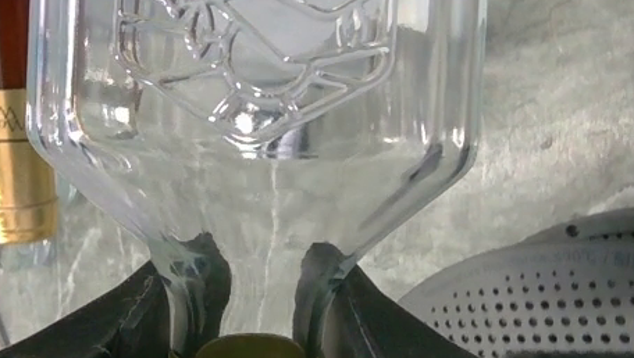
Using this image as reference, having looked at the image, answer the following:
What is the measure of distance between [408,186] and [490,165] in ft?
0.58

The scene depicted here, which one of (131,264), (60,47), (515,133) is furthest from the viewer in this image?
(131,264)

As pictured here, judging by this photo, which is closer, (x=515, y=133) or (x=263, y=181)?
(x=263, y=181)

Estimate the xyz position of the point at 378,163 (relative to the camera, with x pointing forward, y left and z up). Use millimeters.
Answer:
(80, -8, 2)

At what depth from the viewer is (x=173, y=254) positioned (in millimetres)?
88

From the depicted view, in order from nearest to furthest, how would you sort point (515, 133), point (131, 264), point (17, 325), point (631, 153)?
point (631, 153)
point (515, 133)
point (131, 264)
point (17, 325)

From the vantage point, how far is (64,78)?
0.08 m

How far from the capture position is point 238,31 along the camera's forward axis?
3.02 inches

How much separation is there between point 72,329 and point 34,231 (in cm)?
16.6

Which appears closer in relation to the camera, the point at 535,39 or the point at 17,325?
the point at 535,39

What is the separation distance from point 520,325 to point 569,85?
9.6 cm

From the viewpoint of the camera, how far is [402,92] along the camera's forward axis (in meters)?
0.08

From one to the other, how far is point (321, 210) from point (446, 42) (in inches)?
1.10

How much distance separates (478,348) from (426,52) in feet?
0.42

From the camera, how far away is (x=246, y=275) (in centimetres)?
9.0

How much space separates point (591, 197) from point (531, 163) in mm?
25

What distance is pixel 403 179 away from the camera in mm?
81

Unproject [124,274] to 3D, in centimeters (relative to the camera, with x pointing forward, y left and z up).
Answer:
(47.9, 15.6, -7.7)

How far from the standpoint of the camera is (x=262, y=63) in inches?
3.04

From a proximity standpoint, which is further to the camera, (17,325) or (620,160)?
(17,325)

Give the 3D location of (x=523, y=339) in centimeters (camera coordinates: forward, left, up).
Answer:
(17.5, -5.8, -4.6)

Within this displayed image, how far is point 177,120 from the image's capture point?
0.08m

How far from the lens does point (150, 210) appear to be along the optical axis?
0.266 feet
